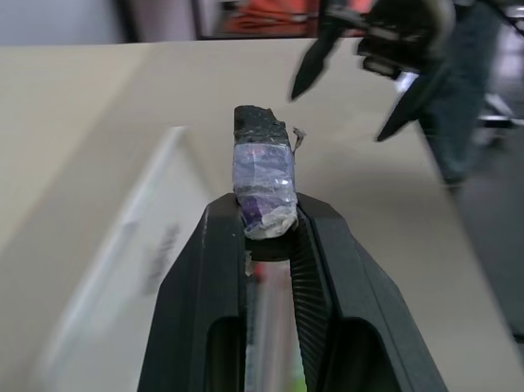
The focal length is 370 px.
Not the length, the width: how wide is the small purple-and-black block, in millimeters?

16 mm

How far away does the small purple-and-black block sit from the point where this was shot, in millimeters?

92 mm

